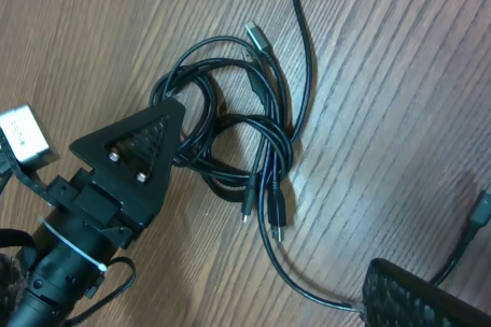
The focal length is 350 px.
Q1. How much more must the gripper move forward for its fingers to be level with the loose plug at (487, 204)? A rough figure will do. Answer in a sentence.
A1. Ignoring sideways offset, the loose plug at (487, 204) is ahead of the fingertips along the tool axis by 12 centimetres.

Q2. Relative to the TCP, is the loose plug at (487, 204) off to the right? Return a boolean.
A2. true

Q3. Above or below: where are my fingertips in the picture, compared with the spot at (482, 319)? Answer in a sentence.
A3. The fingertips appear above the spot at (482, 319) in the picture.

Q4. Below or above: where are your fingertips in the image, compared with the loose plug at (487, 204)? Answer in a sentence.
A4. The fingertips appear below the loose plug at (487, 204) in the image.

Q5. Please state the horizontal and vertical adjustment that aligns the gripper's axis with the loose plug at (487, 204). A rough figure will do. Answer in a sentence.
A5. Aligning the claw with the loose plug at (487, 204) in the gripper's frame takes 19 centimetres right and 6 centimetres down.

